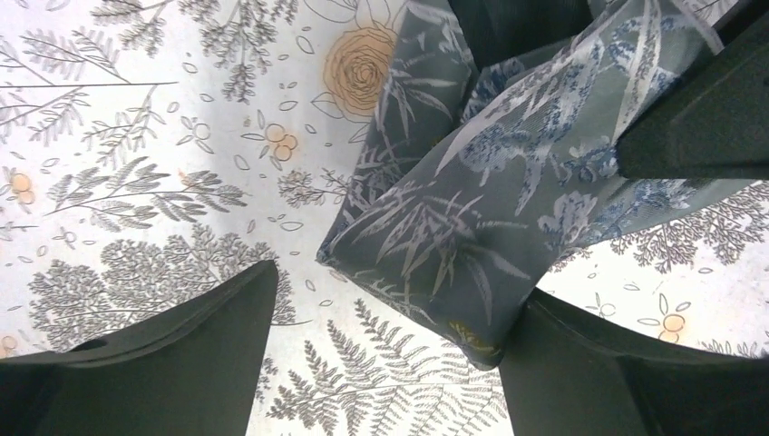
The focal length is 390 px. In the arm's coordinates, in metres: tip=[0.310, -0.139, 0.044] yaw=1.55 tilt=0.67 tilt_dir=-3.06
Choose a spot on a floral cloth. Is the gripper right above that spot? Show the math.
Floral cloth: pixel (468, 209)
Going straight down, the gripper lands at: (380, 271)
Gap right in the image ≈ 0.028 m
Gap up in the image ≈ 0.031 m
Image right, in the arm's axes = (cos(yaw), sin(yaw)) = (cos(1.55), sin(1.55)) = (0.021, 1.000)
Image up, in the arm's axes = (-sin(yaw), cos(yaw)) = (-1.000, 0.021)
Move = gap right · image right + gap up · image up = 0.028 · (0.021, 1.000) + 0.031 · (-1.000, 0.021) = (-0.030, 0.029) m
New position = tip + move = (0.310, -0.139) + (-0.030, 0.029) = (0.280, -0.110) m
Distance to move = √((-0.030)² + 0.029²) = 0.042 m
Lined up (within 0.02 m)? 0.042 ≥ 0.02, so no
